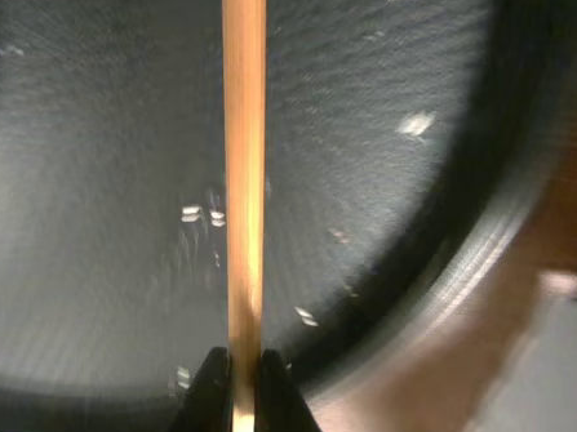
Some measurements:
**Question:** Work out how far the point at (123,254) is from the camera's viewpoint. Report lengths in inches.
**Answer:** roughly 6.5 inches

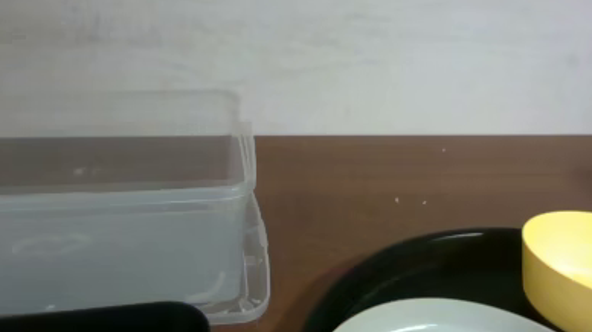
**Question:** Work out how far the tub at pixel (11,217) is from the camera's viewpoint. Report lengths in inches.
**Answer:** roughly 10.7 inches

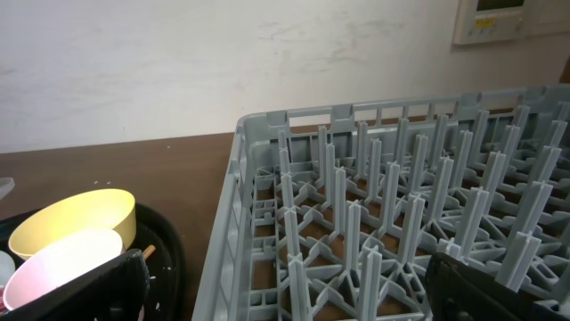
**Question:** Work out how far the point at (423,54) is from the camera's viewpoint. Report lengths in inches.
**Answer:** roughly 22.2 inches

